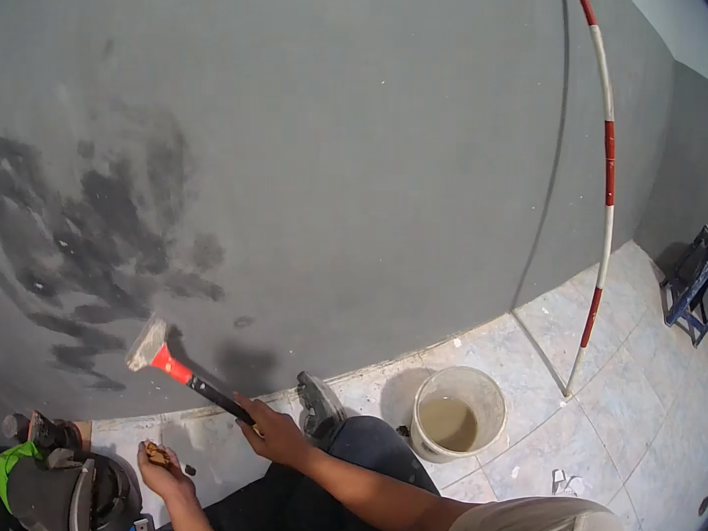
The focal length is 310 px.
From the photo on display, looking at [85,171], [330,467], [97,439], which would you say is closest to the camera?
[85,171]

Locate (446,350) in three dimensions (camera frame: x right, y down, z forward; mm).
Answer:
(282, 253, 865)

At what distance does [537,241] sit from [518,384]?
41.2 cm

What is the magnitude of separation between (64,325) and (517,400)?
1.15 metres

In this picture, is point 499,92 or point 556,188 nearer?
point 499,92

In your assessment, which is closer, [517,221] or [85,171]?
[85,171]

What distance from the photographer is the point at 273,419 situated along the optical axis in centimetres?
44.6

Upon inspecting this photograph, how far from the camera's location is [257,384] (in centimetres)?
71.3

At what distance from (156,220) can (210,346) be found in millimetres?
316

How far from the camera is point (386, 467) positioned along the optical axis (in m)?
0.45

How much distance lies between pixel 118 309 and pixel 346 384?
1.961ft

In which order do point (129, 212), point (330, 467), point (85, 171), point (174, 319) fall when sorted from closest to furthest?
point (85, 171) < point (129, 212) < point (330, 467) < point (174, 319)

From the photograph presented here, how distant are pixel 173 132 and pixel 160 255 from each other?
7.69 inches

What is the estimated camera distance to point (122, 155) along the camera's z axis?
29.0cm

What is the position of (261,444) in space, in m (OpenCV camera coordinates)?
(-0.145, 0.304, 0.433)

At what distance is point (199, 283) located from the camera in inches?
18.42

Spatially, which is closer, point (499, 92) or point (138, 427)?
point (499, 92)

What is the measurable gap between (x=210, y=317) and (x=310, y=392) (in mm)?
298

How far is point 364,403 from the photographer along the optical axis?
29.53 inches

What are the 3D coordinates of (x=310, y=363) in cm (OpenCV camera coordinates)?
(-10.2, 24.2, 71.9)

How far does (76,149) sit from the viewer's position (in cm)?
25.1

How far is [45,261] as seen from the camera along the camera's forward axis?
1.040 ft

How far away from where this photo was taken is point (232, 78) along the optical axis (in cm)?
29.6
